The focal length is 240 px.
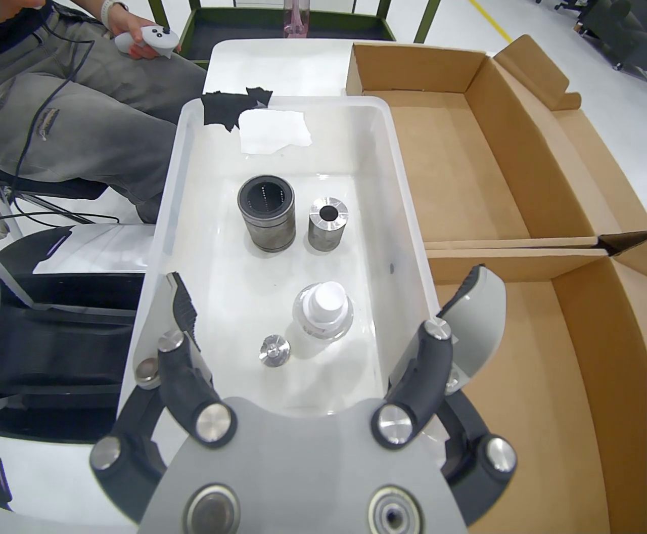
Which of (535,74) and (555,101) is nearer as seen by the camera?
(535,74)

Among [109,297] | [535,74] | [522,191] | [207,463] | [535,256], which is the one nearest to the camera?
[207,463]

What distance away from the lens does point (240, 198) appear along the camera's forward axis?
0.219 meters

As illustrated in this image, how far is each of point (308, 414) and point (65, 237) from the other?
2.191 ft

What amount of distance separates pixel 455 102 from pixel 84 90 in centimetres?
67.6

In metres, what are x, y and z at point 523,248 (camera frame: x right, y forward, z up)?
(0.191, 0.213, 0.008)

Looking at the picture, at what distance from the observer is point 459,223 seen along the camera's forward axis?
0.973 feet

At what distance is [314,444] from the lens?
0.054 meters

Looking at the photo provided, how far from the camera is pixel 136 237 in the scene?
53.5 centimetres

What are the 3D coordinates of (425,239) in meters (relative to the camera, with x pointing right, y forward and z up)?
(0.130, 0.287, 0.020)

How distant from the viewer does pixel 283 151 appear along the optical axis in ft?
0.926

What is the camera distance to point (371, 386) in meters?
0.229

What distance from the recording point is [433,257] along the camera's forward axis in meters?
0.205

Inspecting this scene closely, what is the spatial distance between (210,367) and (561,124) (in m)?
0.681

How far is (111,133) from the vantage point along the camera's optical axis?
40.9cm

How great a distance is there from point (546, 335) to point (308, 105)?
1.151 feet

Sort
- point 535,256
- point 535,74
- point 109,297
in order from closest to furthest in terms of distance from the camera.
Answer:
point 535,256, point 535,74, point 109,297

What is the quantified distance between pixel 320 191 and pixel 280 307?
0.504 feet

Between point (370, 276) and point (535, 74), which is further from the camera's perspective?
point (535, 74)

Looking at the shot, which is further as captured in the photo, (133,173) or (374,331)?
(133,173)

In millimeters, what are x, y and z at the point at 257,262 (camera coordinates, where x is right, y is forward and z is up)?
(-67, 271, -7)

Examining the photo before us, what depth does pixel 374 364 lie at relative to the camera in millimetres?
237

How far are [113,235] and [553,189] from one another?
790 millimetres
